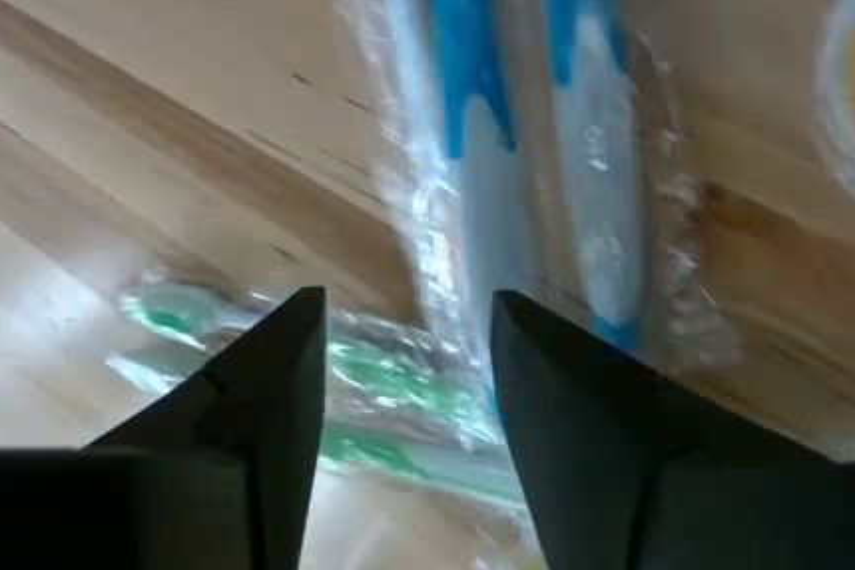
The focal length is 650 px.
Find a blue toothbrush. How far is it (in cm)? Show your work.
Position in the image: (479, 130)
Opposite edges: (444, 107), (507, 100)
Size in pixels = sqrt((507 - 444)**2 + (107 - 100)**2) = 63 px
Actual size ~ 1.3 cm
Depth = focal length * actual size / size in pixels = 650 * 1.3 / 63 = 13.4 cm
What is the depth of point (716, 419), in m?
0.065
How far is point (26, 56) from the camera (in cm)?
21.3
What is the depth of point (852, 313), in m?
0.115
